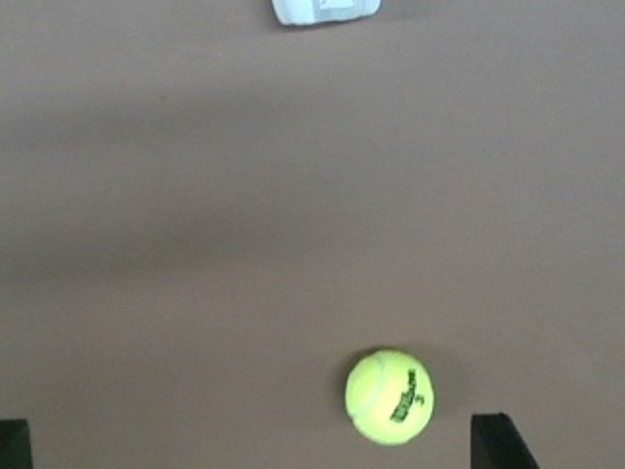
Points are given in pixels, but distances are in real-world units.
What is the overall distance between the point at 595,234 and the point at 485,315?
10.7 centimetres

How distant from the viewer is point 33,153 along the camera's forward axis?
568mm

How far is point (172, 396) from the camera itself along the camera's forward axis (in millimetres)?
640

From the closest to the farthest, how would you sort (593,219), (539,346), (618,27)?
(618,27)
(593,219)
(539,346)

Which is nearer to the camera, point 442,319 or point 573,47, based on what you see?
point 573,47

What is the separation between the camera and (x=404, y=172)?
0.571 m

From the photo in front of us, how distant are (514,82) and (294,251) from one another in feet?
0.696

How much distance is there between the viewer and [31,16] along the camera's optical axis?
53.2 centimetres

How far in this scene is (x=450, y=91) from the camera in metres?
0.550

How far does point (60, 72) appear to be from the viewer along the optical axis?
0.546 m

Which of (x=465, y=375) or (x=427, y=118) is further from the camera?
(x=465, y=375)

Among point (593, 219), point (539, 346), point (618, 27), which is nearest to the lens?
point (618, 27)

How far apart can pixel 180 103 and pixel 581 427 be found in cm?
42.6

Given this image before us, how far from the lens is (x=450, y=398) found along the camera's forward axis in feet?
2.094

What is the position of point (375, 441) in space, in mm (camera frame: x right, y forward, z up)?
(53, 653, -173)

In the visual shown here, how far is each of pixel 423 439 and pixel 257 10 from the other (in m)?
0.380

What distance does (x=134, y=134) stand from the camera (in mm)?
563

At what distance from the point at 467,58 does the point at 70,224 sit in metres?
0.332

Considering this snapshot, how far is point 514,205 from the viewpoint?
58.0 cm

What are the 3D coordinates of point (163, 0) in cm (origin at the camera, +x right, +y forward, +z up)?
(-10.9, 52.8, 17.0)

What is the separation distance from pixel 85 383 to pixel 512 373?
35.4 centimetres

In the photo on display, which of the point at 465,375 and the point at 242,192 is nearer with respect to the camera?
the point at 242,192

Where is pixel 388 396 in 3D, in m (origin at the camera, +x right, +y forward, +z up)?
(0.057, 0.579, -0.120)
